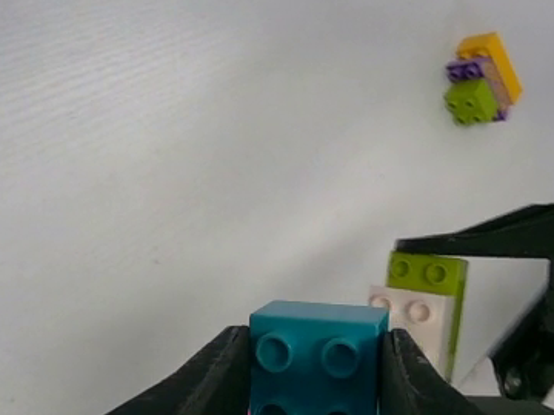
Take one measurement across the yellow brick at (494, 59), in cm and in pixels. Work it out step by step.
Physical span ≈ 5.7 cm
Opposite edges: (467, 37), (518, 79)
Apparent span = √((518 - 467)² + (79 - 37)²) = 66 px
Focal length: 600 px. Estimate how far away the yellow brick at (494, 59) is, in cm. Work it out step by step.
Depth = focal length × physical span / apparent span = 600 × 5.7 / 66 = 51.8 cm
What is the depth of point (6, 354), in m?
0.290
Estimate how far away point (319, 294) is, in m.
0.427
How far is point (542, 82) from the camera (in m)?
0.611
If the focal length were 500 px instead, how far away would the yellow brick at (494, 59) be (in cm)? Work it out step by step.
Depth = focal length × physical span / apparent span = 500 × 5.7 / 66 = 43.2 cm
